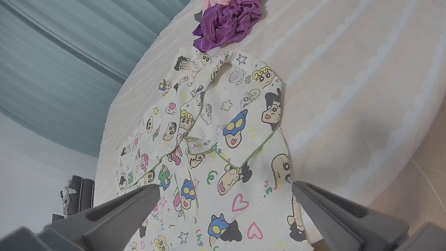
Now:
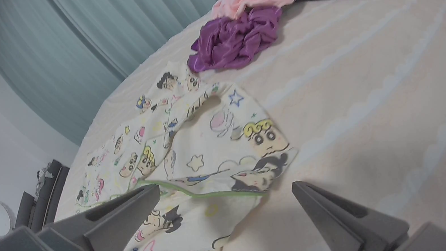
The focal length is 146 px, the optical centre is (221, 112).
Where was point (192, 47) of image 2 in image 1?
[195, 33]
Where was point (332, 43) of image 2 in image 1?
[301, 11]
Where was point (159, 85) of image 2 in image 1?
[176, 68]
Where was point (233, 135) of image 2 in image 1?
[246, 81]
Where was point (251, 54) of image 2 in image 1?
[245, 29]
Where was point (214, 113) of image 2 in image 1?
[230, 73]
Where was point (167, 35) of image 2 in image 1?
[155, 29]
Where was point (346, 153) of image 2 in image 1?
[315, 71]
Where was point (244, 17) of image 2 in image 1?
[233, 2]
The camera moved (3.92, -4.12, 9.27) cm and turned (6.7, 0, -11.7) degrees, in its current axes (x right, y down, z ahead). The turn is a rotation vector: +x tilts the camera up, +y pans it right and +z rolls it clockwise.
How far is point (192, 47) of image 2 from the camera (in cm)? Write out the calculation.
Match in image 1: (195, 33)
Lens distortion: too large to triangulate
Depth ≈ 34.0 cm
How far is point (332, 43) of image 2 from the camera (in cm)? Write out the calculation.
Match in image 1: (301, 11)
Lens distortion: too large to triangulate
Depth ≈ 16.8 cm
